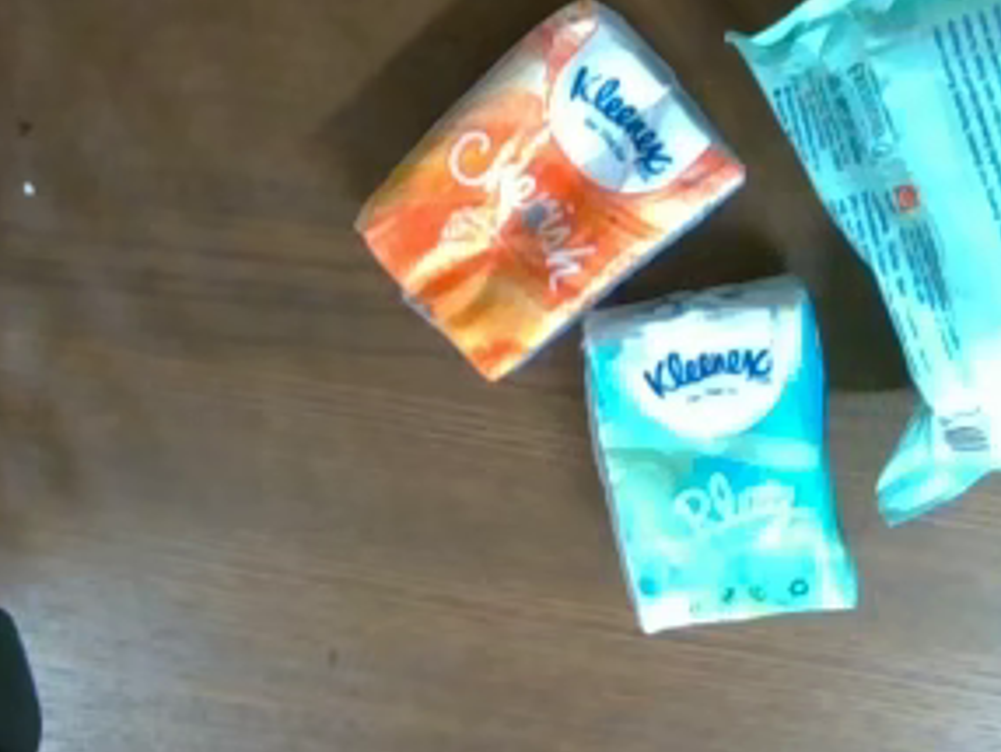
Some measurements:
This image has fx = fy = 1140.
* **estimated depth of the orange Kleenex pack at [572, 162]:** 25.1 centimetres
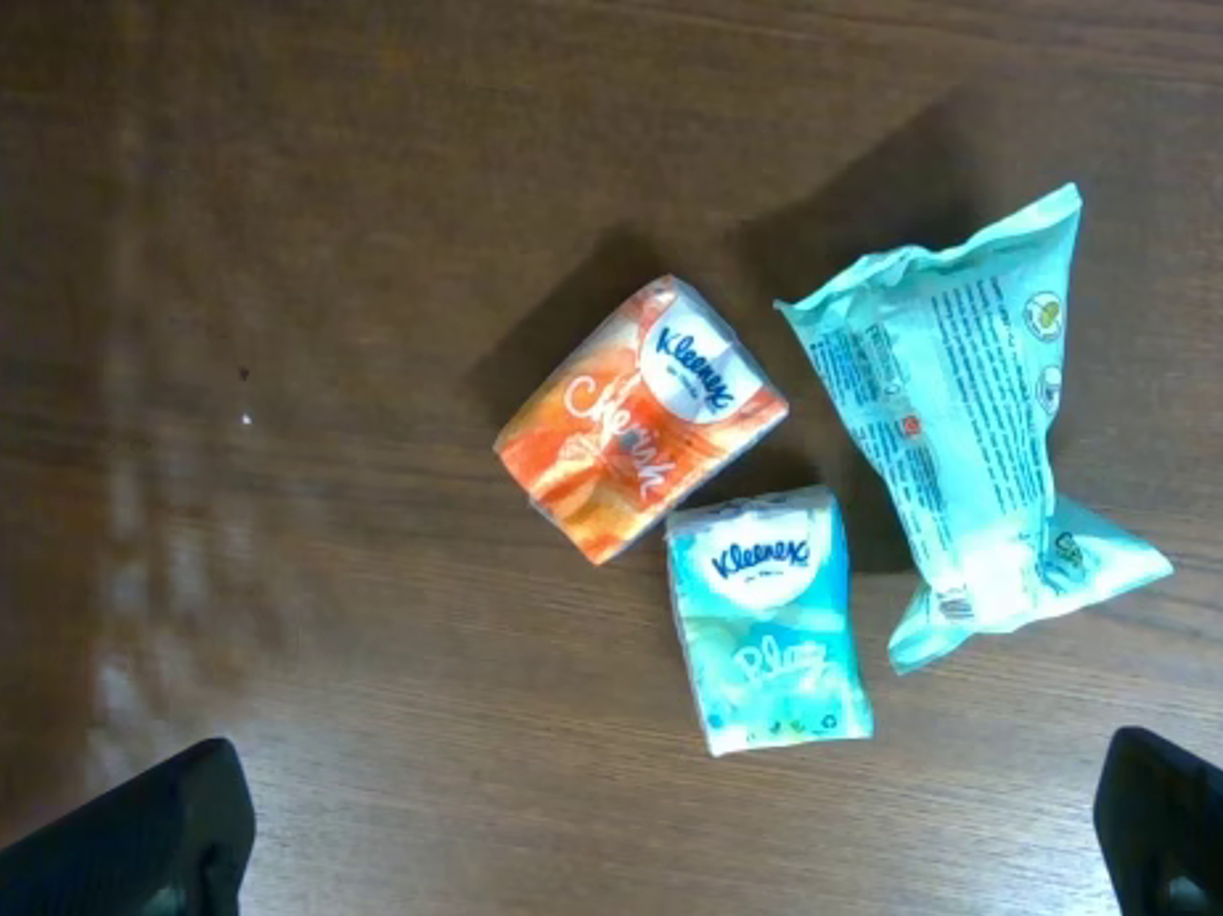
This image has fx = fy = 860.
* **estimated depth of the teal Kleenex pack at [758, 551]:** 25.1 centimetres
